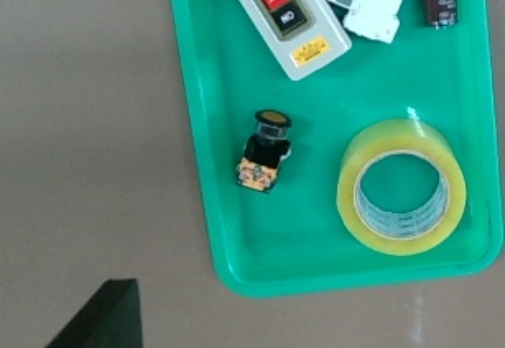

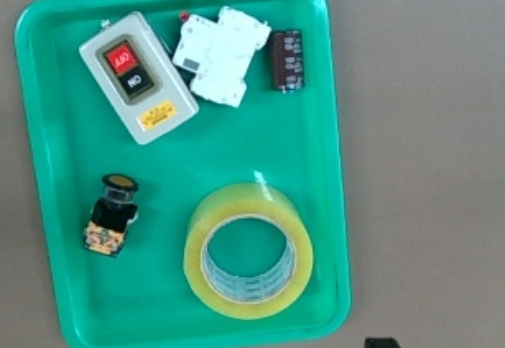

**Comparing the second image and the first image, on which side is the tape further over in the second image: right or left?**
left

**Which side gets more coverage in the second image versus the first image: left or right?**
right

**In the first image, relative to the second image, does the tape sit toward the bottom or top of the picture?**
top

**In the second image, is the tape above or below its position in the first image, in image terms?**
below

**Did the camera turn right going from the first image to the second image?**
yes

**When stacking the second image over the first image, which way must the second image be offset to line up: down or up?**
up

